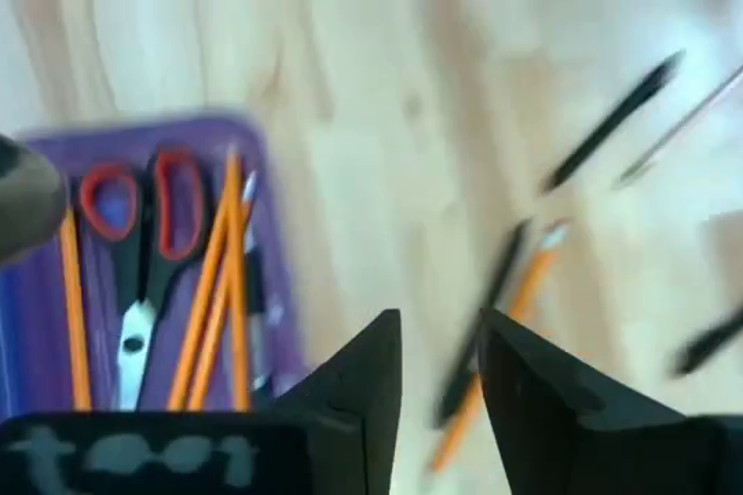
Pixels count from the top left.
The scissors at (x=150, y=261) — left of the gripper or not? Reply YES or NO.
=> YES.
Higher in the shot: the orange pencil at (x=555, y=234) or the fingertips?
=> In the shot, the orange pencil at (x=555, y=234) appears higher than the fingertips.
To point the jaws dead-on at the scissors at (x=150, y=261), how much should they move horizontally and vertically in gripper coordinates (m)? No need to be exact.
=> In gripper coordinates, pointing the fingers straight at the scissors at (x=150, y=261) calls for a shift of 0.16 meters to the left and 0.04 meters down.
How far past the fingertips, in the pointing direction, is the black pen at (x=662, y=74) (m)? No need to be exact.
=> It's 0.26 meters.
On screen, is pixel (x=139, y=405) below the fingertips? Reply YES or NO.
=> YES.
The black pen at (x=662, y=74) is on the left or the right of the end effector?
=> Easy: right.
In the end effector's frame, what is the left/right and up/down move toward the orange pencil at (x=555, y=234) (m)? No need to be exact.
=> Go 0.09 meters to the right and 0.04 meters down.
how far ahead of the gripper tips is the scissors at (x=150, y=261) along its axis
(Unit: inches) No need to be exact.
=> Looks like 5 inches.
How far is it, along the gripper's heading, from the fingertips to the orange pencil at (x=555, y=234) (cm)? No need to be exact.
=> 19 centimeters in the pointing direction.
